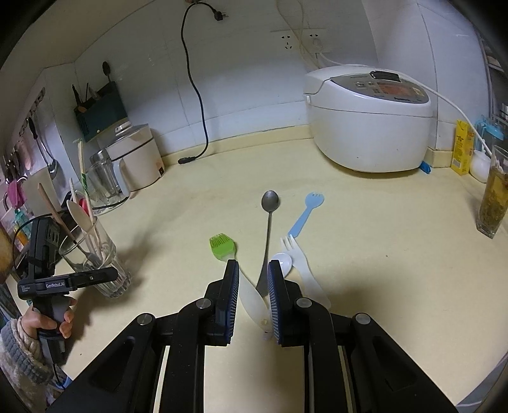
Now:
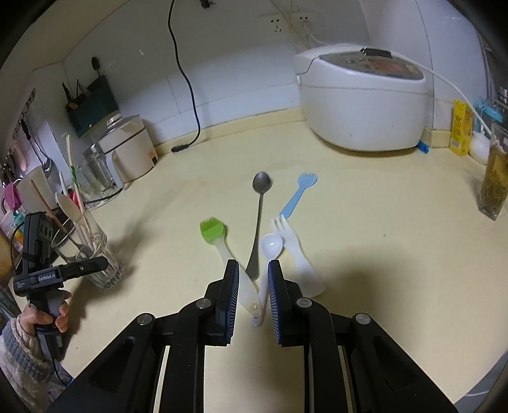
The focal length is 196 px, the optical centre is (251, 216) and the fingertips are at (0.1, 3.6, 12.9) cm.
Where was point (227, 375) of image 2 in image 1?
[229, 378]
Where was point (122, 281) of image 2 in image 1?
[129, 292]
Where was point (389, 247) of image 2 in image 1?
[392, 264]
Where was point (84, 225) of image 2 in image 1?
[94, 234]
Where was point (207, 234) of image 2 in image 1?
[217, 250]
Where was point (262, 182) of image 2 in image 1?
[271, 201]
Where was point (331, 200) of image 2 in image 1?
[337, 221]
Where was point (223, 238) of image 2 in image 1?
[233, 255]
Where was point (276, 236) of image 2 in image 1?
[285, 255]
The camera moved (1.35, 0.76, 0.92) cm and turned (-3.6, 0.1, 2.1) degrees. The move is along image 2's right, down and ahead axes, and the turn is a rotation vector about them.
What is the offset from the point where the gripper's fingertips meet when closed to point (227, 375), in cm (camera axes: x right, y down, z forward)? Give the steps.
Same point in image 1: (229, 378)
Lens distortion: too large to triangulate
Depth: about 12.1 cm
Right of the camera: about -1.9 cm
Down from the camera: about 13.1 cm
Offset = (right, down, depth) - fingertips = (-1.9, 13.1, 12.1) - (0.1, 3.6, 12.9) = (-2.0, 9.5, -0.8) cm
Between the fingers? no
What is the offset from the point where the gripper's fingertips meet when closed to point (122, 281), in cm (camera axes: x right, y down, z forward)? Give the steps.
Same point in image 1: (129, 292)
Lens distortion: too large to triangulate
Depth: about 23.1 cm
Right of the camera: about -19.0 cm
Down from the camera: about 9.6 cm
Offset = (right, down, depth) - fingertips = (-19.0, 9.6, 23.1) - (0.1, 3.6, 12.9) = (-19.1, 6.0, 10.2) cm
Between the fingers? no
